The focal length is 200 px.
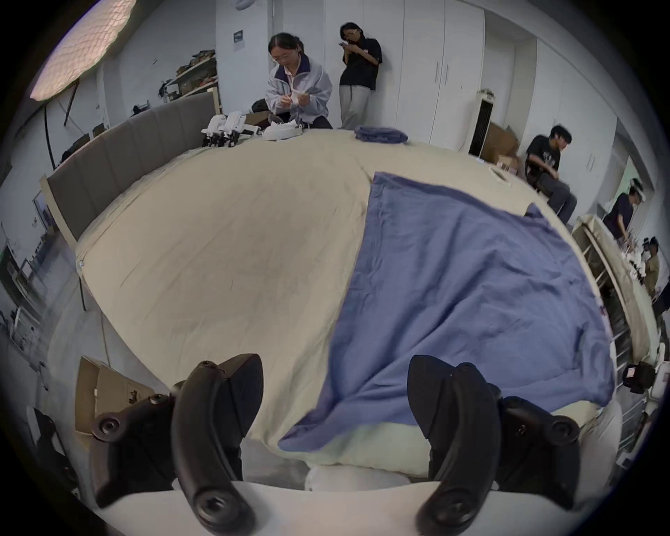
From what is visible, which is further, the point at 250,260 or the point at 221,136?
the point at 221,136

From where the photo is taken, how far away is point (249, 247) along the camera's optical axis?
28.9 centimetres

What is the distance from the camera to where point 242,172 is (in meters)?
0.499

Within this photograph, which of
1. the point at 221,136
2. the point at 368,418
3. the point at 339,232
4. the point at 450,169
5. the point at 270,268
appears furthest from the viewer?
the point at 221,136

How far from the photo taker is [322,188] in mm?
411

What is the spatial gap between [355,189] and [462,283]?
0.287 m

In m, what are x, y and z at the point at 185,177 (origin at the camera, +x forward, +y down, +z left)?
(0.529, -0.329, 0.538)

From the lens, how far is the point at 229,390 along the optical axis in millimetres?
66

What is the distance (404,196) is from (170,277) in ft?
1.555

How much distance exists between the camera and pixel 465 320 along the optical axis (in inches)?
8.47

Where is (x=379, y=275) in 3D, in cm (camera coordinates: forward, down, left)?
(25.8, 0.8, -5.9)

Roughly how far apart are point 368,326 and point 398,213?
233 millimetres

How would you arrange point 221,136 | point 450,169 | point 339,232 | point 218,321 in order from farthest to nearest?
point 221,136 > point 450,169 > point 339,232 > point 218,321

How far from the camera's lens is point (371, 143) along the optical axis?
688mm

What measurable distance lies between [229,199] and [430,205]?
1.467 ft

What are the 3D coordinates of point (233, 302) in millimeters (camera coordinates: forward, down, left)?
(228, 42, 128)

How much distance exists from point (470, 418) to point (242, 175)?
61.8 cm

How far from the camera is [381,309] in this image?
225mm

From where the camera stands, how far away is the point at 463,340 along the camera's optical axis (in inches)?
7.72

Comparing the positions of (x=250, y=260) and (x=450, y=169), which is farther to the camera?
(x=450, y=169)

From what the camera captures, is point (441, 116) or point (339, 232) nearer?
point (339, 232)

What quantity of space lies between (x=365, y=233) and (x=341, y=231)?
0.127 feet

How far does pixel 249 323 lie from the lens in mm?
211
